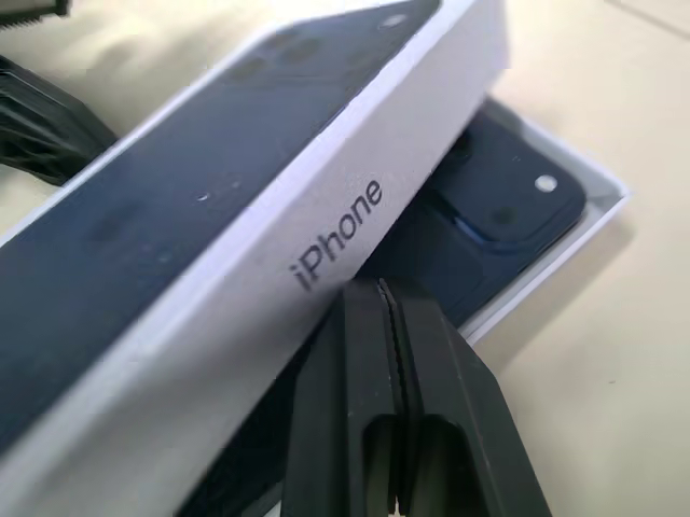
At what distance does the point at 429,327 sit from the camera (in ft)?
0.228

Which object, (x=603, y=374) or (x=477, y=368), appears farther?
(x=603, y=374)

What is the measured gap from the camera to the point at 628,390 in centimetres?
11.7

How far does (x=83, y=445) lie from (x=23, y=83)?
145 mm

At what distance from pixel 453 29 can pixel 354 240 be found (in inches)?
2.11

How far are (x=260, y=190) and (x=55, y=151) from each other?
0.113 meters

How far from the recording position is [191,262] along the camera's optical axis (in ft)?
0.230

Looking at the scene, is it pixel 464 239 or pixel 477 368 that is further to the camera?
pixel 464 239

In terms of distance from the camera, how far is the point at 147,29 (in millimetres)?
226

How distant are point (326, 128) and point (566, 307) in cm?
9.3

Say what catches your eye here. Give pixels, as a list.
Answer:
- white box (588,221)
- phone (508,206)

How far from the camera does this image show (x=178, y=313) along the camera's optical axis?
2.57 inches

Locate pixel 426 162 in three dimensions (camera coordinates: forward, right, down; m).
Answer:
(0.101, 0.021, -0.023)

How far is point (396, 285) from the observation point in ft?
0.275

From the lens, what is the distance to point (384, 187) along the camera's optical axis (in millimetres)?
91

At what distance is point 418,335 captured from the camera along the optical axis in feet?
0.223

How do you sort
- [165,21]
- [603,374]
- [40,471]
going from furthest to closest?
[165,21] → [603,374] → [40,471]

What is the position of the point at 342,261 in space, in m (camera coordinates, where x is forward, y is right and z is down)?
(0.088, 0.001, 0.001)
